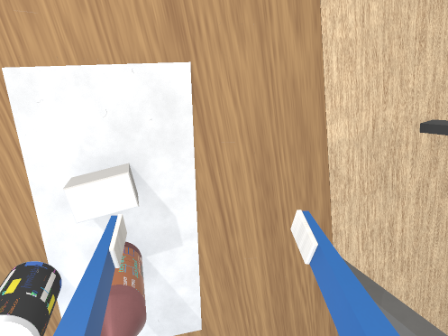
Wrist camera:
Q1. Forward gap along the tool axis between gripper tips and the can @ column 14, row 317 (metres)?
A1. About 0.048 metres

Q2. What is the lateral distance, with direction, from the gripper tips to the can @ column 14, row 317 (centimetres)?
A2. 19.5 centimetres to the left

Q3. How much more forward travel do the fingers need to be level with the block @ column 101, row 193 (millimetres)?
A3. About 158 millimetres

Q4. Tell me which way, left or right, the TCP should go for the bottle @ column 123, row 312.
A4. Left

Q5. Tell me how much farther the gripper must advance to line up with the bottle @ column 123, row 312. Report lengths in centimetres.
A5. About 4.8 centimetres

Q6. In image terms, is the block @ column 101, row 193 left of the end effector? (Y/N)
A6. Y

